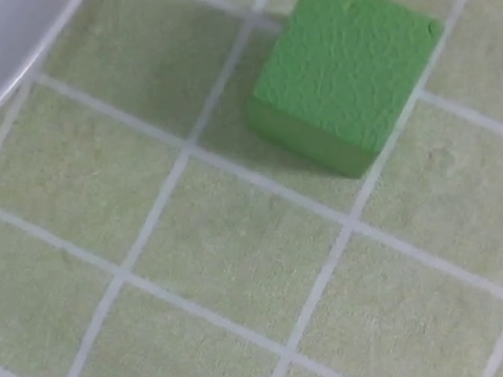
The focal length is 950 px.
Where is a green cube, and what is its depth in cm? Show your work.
Location: (356, 44)
Opposite edges: (277, 42), (403, 105)
Apparent span = √((403 - 277)² + (105 - 42)²) = 141 px
Physical span ≈ 3.4 cm
Distance from the camera = focal length × physical span / apparent span = 950 × 3.4 / 141 = 22.9 cm
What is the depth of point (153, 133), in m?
0.265
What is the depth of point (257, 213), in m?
0.260
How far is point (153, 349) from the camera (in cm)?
25.6
